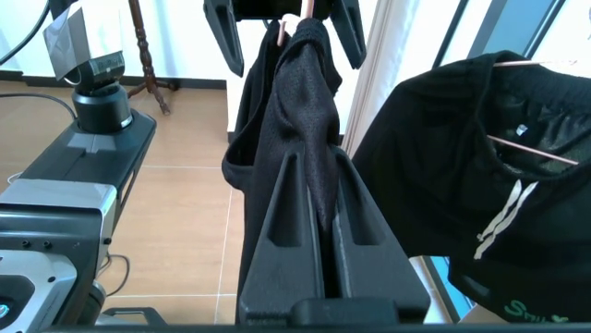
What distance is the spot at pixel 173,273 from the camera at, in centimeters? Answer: 110.5 cm
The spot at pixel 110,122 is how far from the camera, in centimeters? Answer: 49.2 cm
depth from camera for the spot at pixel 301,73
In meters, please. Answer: 0.133 m
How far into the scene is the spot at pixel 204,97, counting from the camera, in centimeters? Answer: 223.3 cm
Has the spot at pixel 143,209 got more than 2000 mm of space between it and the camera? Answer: no
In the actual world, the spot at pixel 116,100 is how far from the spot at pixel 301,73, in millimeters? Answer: 469 mm
